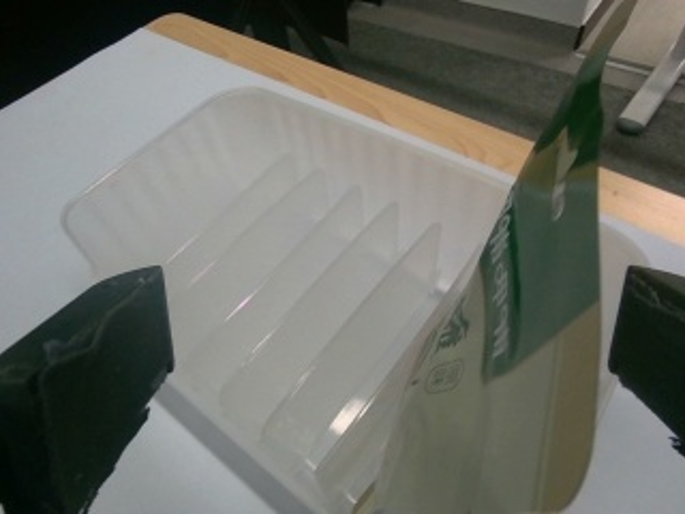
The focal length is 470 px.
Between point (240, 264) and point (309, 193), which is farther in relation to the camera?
point (309, 193)

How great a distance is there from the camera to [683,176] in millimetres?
1149

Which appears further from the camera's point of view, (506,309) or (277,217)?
(277,217)

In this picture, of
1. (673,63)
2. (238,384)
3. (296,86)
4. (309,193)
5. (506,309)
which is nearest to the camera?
(506,309)

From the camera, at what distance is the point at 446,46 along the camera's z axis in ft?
5.141

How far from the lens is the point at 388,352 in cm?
24.2

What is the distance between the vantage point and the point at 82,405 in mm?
64

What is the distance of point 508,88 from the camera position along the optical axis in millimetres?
1409

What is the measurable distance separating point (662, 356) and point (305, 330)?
0.156 m

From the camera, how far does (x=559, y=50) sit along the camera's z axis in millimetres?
1491

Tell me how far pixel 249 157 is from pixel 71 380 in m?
0.240

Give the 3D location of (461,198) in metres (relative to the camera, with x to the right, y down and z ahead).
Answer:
(0.056, -0.028, 0.219)

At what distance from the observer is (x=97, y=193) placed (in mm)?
230

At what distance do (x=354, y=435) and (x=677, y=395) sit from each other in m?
0.123

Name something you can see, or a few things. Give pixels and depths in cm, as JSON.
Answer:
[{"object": "flat packet", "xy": [527, 311], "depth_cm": 9.3}]

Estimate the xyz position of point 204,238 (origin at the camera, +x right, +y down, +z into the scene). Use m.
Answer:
(-0.071, -0.009, 0.240)

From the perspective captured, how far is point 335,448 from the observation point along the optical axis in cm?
17.2

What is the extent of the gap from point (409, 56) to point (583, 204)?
162.3 cm
